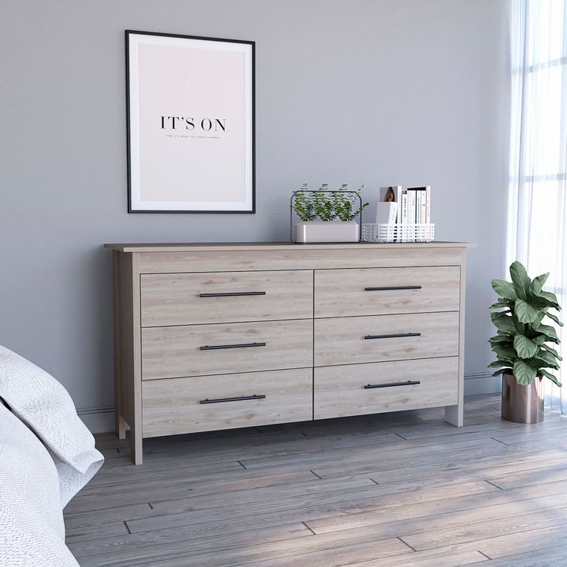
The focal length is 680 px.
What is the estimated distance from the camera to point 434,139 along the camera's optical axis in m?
3.60

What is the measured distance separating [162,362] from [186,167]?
0.97m

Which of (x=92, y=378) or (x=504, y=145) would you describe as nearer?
(x=92, y=378)

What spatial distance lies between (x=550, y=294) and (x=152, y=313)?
186 cm

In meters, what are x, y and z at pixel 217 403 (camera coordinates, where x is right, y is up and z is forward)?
(-0.27, -0.49, 2.77)

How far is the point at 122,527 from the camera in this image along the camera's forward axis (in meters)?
2.14

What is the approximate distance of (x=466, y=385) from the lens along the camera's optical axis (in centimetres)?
377

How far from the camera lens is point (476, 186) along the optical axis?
3.71 metres

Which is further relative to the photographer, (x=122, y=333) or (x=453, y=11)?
(x=453, y=11)

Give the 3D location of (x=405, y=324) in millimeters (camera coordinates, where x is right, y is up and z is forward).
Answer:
(546, -184, 3041)

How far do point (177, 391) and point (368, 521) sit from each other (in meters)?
0.93

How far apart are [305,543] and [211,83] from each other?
2069 millimetres

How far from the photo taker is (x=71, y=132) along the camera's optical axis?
2.96 metres

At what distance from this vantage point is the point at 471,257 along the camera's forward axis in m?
3.73

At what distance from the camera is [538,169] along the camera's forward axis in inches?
141

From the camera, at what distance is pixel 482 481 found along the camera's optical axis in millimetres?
2529

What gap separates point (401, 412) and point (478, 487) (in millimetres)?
996

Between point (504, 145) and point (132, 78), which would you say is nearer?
point (132, 78)

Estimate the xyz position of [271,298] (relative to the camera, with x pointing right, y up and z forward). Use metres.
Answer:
(-0.05, -0.06, 2.80)

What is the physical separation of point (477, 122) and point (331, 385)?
1.73 metres

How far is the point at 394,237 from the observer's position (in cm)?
318
